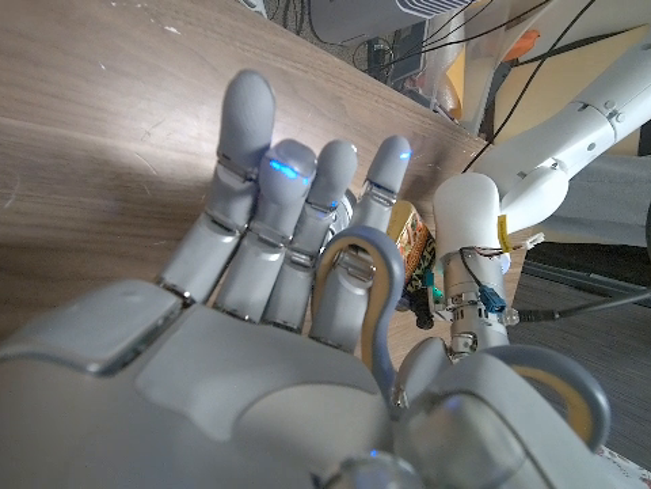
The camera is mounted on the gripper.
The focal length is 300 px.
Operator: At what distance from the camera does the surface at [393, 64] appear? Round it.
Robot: About 159 cm.
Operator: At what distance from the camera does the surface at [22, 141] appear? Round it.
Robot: About 17 cm.
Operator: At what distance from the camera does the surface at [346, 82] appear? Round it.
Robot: About 32 cm.
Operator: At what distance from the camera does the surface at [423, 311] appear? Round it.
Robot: About 38 cm.
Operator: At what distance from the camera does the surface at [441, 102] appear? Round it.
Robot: About 166 cm.
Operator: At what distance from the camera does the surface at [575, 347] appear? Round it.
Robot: About 169 cm.
